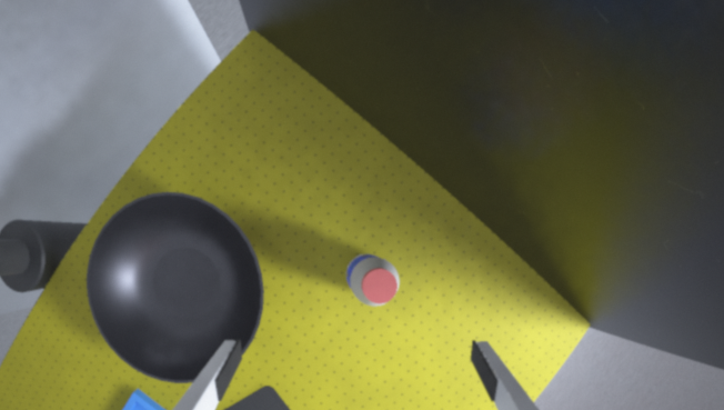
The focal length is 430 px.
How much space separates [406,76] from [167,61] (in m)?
0.621

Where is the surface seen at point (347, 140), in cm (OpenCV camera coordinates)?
(-1.7, -7.2, 47.4)

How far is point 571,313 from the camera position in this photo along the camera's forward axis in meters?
0.489

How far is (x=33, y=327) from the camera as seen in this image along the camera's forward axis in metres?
0.420

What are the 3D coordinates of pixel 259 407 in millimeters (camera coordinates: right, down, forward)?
(-117, 230, 443)

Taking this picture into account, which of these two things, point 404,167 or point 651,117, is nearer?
point 651,117

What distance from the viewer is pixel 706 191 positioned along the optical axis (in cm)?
15.9

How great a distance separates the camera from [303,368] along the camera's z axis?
1.487ft

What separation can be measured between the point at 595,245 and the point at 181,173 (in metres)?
0.420

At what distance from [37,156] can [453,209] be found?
2.130ft

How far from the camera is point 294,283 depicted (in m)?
0.459

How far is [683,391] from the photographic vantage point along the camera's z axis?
1.251 m

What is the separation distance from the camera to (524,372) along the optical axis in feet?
1.569

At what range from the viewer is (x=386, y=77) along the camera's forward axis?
13.17 inches

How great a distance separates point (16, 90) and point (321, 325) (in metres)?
0.509

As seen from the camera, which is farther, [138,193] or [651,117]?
[138,193]

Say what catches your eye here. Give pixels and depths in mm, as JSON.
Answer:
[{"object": "bowl", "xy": [173, 285], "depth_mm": 441}, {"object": "bottle", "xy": [372, 279], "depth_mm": 361}]
